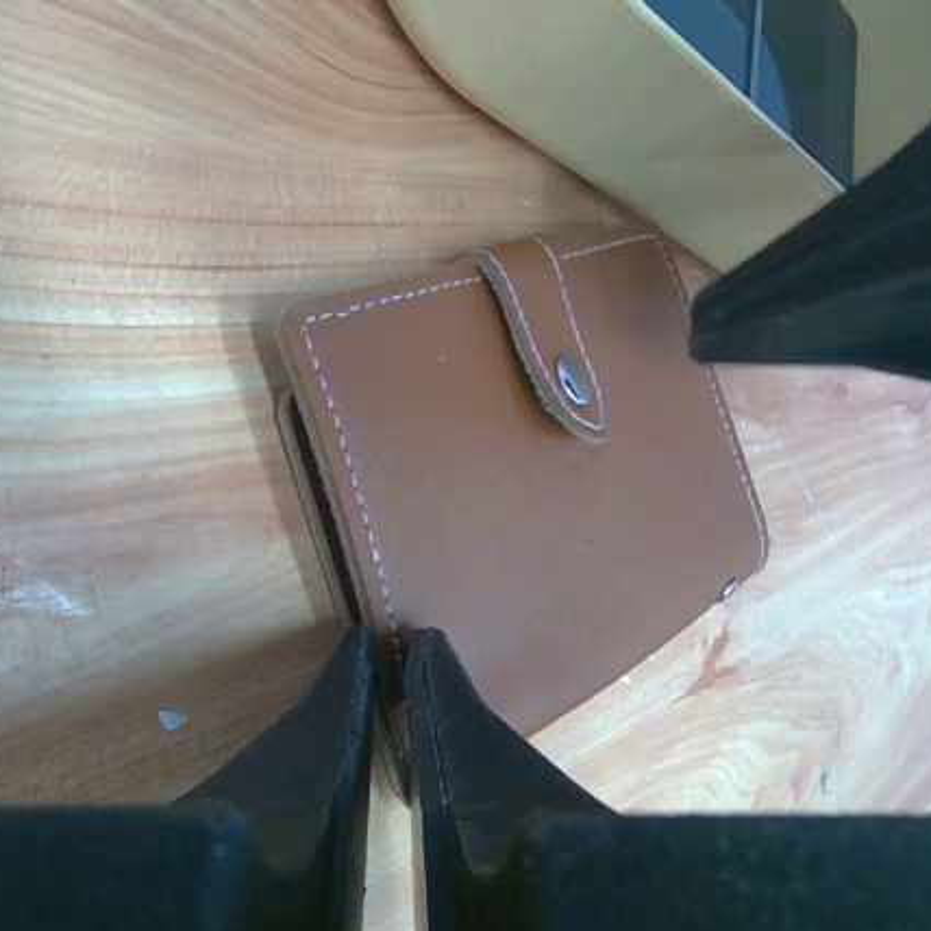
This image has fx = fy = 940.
Input: sideways offset the brown card holder near column 516, row 457 vs gripper
Output: The arm's lateral step to align the jaws with the brown card holder near column 516, row 457 is 2.0 cm right.
Input: Let me know the depth of the brown card holder near column 516, row 457.
Output: The estimated depth of the brown card holder near column 516, row 457 from the camera is 16.7 cm.
